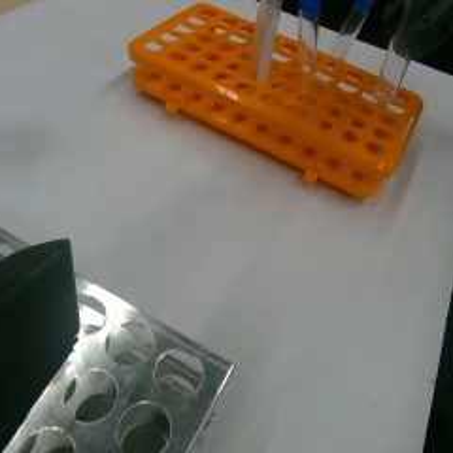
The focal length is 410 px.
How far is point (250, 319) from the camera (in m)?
0.258
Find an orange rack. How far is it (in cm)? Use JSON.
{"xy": [321, 125], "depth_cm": 32.7}
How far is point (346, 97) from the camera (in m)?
0.349
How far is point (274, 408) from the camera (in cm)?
22.7
